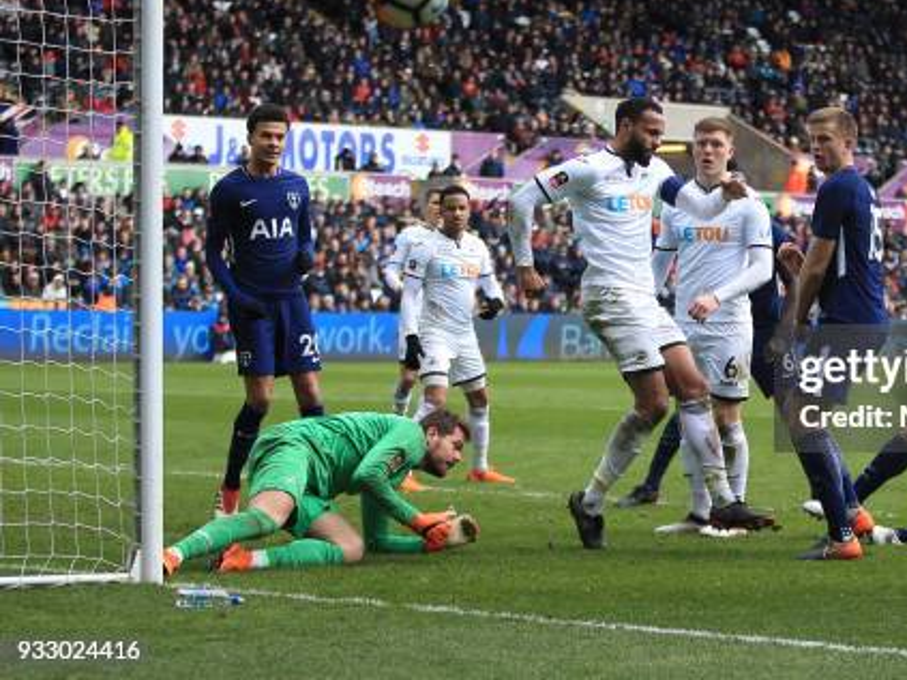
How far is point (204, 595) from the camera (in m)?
7.754
